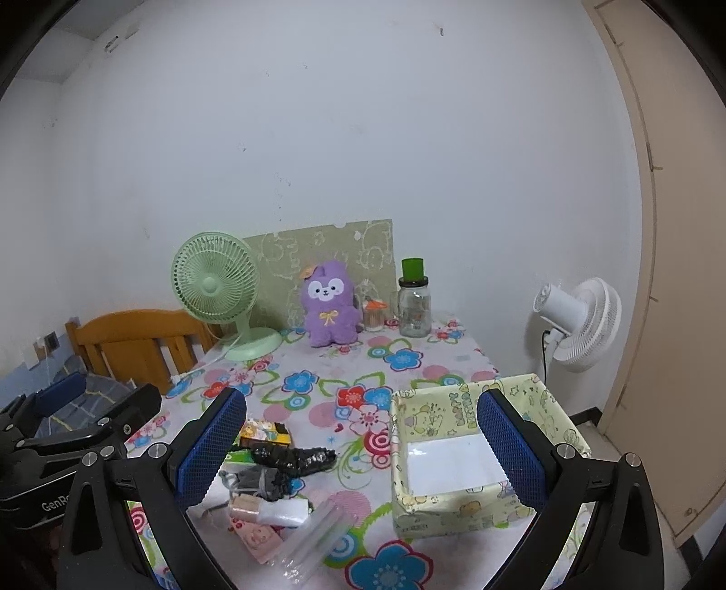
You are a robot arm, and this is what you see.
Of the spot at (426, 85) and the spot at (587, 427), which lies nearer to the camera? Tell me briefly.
It's the spot at (426, 85).
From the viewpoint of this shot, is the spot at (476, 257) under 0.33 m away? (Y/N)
N
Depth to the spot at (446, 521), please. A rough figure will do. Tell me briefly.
The depth is 0.20 m.
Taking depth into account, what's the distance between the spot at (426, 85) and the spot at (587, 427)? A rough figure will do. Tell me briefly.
They're about 1.66 m apart.
